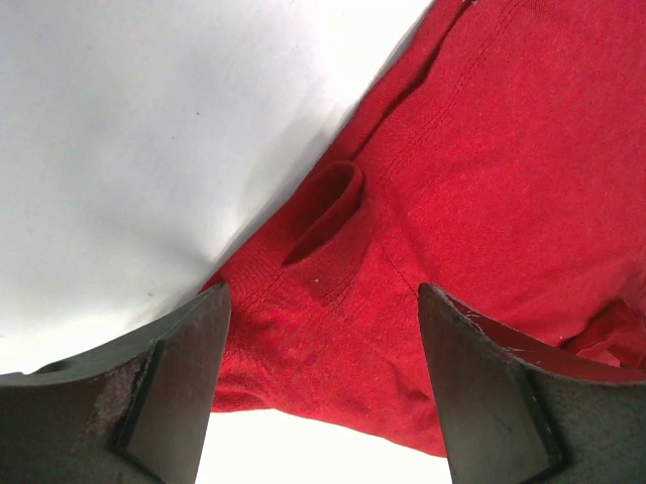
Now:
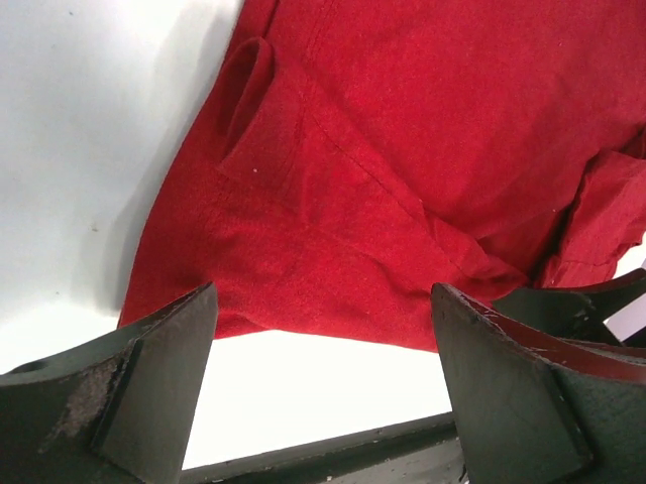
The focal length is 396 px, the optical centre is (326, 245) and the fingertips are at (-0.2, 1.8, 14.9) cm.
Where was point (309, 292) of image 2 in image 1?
[323, 381]
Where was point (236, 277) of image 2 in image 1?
[264, 359]
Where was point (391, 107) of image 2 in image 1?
[444, 227]
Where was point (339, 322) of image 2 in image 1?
[342, 412]
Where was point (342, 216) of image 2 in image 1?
[375, 320]
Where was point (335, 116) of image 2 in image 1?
[396, 235]
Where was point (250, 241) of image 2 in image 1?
[284, 327]
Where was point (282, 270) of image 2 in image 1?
[304, 358]
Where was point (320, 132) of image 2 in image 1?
[379, 246]
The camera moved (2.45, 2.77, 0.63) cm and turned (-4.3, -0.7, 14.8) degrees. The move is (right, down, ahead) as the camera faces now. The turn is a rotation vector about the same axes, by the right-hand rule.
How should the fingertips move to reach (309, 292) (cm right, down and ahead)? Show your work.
Match in image 1: (323, 381)
Lens distortion: small
Without the rotation = (323, 381) rotated by (4.3, 0.7, -14.8) degrees = (358, 345)
Disparity in y = 345 - 292 = 53 px
Pixels from centre = 345 - 245 = 100 px
Depth = (focal length × move down - pixels from centre × move ahead) / disparity = (396 × 2.77 - 100 × 0.63) / 53 = (1096.92 - 63) / 53 = 1033.92 / 53 = 19.5 cm
Right of the camera = (x - centre x) × depth / focal length = (309 - 326) × 19.5 / 396 = -0.8 cm
Down from the camera = (y - centre y) × depth / focal length = (292 - 245) × 19.5 / 396 = 2.3 cm
From the fingertips = (right, down, depth) - fingertips = (-0.8, 2.3, 19.5) - (-0.2, 1.8, 14.9) = (-0.6, 0.5, 4.6) cm
Would the fingertips close on that exact spot? no
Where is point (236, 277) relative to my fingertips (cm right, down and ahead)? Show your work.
Match in image 1: (264, 359)
Lens distortion: small
Without the rotation = (264, 359) rotated by (4.3, 0.7, -14.8) degrees = (297, 339)
Disparity in y = 339 - 277 = 62 px
Pixels from centre = 339 - 245 = 94 px
Depth = (focal length × move down - pixels from centre × move ahead) / disparity = (396 × 2.77 - 94 × 0.63) / 62 = (1096.92 - 59.22) / 62 = 1037.7 / 62 = 16.7 cm
Right of the camera = (x - centre x) × depth / focal length = (236 - 326) × 16.7 / 396 = -3.8 cm
Down from the camera = (y - centre y) × depth / focal length = (277 - 245) × 16.7 / 396 = 1.3 cm
From the fingertips = (right, down, depth) - fingertips = (-3.8, 1.3, 16.7) - (-0.2, 1.8, 14.9) = (-3.6, -0.5, 1.8) cm
Would the fingertips close on that exact spot? maybe
